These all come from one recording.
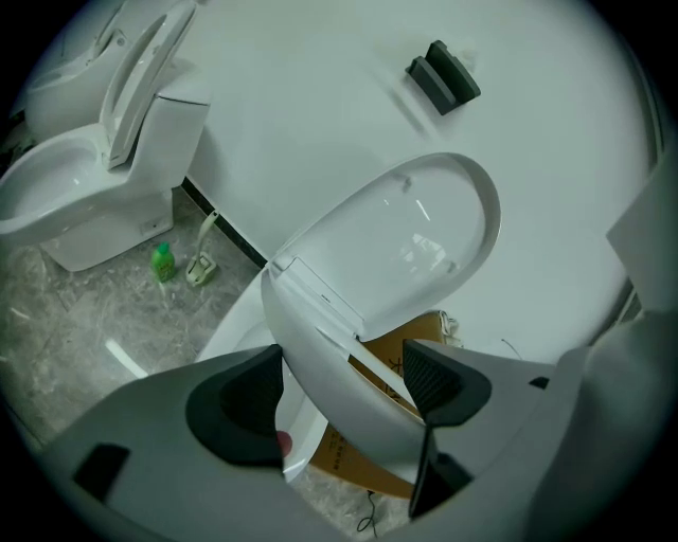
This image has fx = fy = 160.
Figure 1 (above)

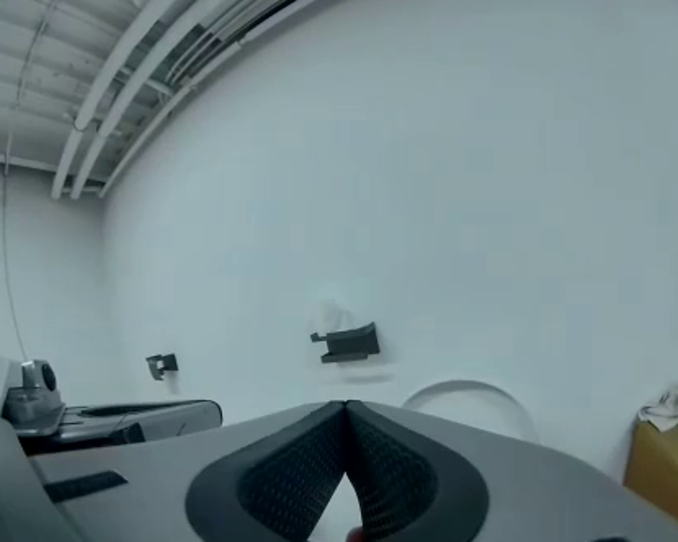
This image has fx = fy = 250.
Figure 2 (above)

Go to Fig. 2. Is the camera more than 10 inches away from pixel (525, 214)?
Yes
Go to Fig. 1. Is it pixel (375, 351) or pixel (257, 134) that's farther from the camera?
Pixel (375, 351)
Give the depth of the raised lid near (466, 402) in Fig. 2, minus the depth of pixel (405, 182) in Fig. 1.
6 inches
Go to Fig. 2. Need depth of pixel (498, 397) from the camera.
16 inches
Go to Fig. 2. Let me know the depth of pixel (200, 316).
41 inches
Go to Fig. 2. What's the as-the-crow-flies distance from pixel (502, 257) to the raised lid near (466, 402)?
14 inches
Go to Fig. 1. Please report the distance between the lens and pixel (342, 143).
16 inches
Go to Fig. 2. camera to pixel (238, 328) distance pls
36 inches
